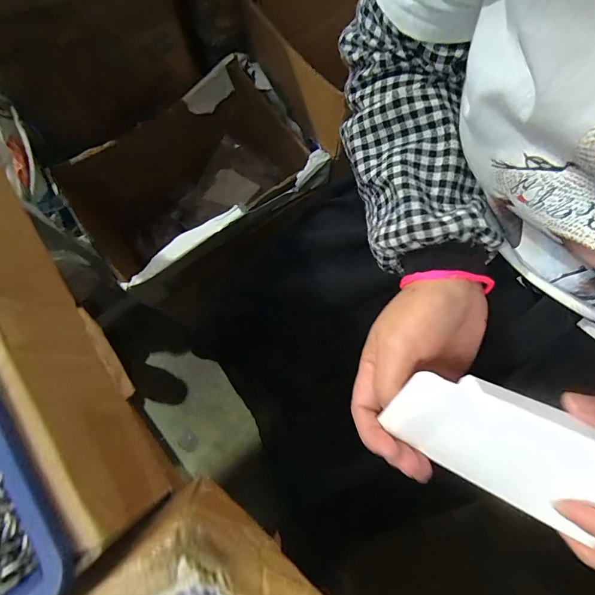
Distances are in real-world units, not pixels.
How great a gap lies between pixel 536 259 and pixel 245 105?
0.73 m

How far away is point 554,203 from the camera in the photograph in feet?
0.58

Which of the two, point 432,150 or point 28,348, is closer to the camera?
point 28,348

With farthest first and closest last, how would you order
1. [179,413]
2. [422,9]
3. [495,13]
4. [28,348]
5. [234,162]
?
1. [179,413]
2. [234,162]
3. [422,9]
4. [495,13]
5. [28,348]

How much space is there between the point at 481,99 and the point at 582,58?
4.6cm

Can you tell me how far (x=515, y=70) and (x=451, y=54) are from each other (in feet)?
0.26

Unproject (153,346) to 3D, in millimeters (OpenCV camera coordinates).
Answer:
(-380, 131, 930)

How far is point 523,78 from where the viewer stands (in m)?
0.15

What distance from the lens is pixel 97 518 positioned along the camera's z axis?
4.31 inches

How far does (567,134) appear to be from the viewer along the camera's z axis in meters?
0.14

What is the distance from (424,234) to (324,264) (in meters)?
0.18

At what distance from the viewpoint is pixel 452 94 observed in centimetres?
23.6

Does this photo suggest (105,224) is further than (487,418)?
Yes

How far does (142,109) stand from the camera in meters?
0.70

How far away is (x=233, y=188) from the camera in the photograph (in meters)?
0.81

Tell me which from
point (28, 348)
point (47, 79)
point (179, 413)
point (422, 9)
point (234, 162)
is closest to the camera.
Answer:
point (28, 348)

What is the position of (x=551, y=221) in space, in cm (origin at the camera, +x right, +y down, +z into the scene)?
(13.4, -4.0, 18.5)

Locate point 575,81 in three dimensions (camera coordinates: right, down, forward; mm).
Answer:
(107, -83, 135)

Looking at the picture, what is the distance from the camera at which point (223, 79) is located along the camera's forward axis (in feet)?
2.28

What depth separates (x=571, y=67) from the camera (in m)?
0.14

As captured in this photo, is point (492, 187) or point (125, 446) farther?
point (492, 187)

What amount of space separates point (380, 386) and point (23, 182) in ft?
2.21

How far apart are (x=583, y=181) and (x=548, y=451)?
14.0cm
